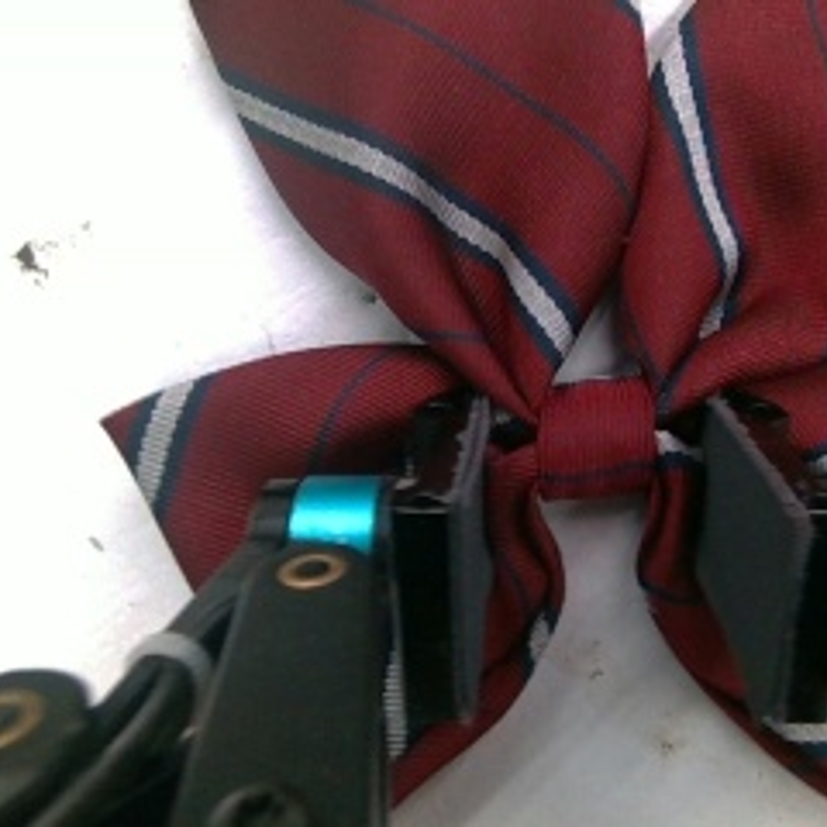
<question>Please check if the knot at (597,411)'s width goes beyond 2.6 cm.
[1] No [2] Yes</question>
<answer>[1] No</answer>
